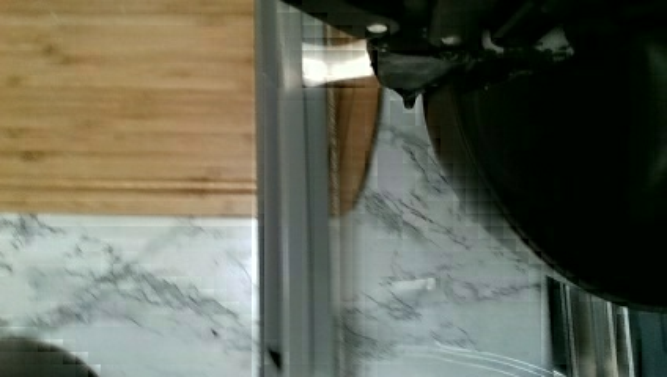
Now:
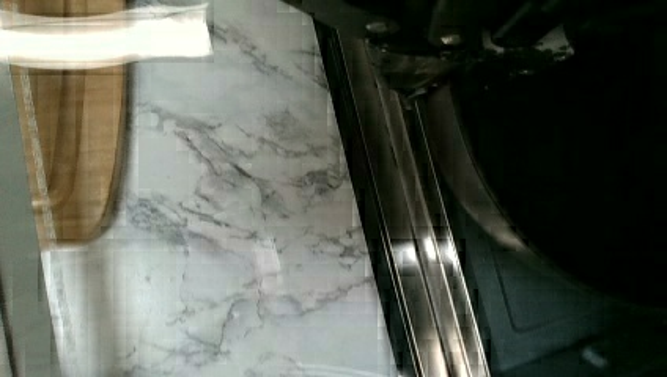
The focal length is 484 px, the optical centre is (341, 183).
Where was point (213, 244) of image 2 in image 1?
[418, 233]
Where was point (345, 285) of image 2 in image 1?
[517, 285]
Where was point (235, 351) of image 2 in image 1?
[424, 315]
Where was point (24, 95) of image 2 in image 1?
[331, 120]
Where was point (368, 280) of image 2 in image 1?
[538, 285]
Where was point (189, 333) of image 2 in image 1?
[394, 294]
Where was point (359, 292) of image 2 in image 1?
[528, 293]
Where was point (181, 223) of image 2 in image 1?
[399, 214]
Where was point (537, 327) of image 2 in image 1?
out of view
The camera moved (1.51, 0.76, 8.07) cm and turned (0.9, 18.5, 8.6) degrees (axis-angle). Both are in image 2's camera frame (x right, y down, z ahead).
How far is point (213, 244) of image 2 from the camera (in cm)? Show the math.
Same point in image 1: (418, 233)
Lens distortion: small
With the camera's turn undone = (418, 233) rotated by (-0.9, -18.5, -8.6) degrees = (268, 240)
Shift in x = 268 - 213 = 55 px
Pixels from centre = 268 - 341 = -73 px
Depth = (focal length * move right - pixels from centre * move ahead) / shift = (484 * 1.51 - (-73) * 8.07) / 55 = (730.84 - (-589.11)) / 55 = 1319.95 / 55 = 24.0 cm
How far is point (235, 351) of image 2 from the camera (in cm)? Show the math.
Same point in image 1: (424, 315)
Lens distortion: small
With the camera's turn undone = (424, 315) rotated by (-0.9, -18.5, -8.6) degrees = (286, 320)
Shift in x = 286 - 235 = 51 px
Pixels from centre = 286 - 341 = -55 px
Depth = (focal length * move right - pixels from centre * move ahead) / shift = (484 * 1.51 - (-55) * 8.07) / 51 = (730.84 - (-443.85)) / 51 = 1174.69 / 51 = 23.0 cm
